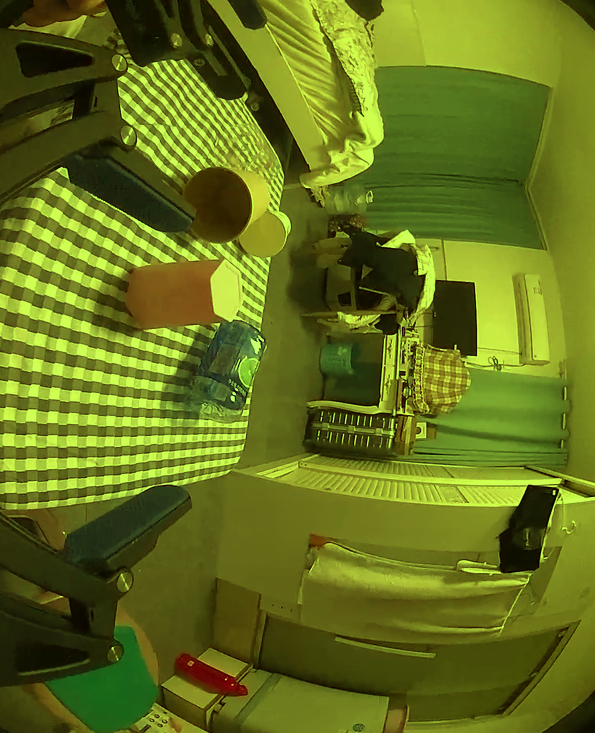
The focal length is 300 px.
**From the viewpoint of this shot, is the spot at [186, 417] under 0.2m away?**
Nope.

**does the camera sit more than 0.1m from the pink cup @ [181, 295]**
Yep.

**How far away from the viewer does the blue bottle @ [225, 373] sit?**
0.314m.

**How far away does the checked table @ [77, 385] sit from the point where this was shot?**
0.197m.

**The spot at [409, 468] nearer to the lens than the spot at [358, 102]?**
Nope.

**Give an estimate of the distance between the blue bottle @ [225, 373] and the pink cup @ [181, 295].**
0.111m.

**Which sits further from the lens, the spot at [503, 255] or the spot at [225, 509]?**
The spot at [503, 255].

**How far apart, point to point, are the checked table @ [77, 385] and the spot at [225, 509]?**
1.306m.

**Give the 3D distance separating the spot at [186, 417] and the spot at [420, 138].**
3.581m.

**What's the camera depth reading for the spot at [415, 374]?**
2.412m.

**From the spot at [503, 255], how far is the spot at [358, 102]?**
2.525m.

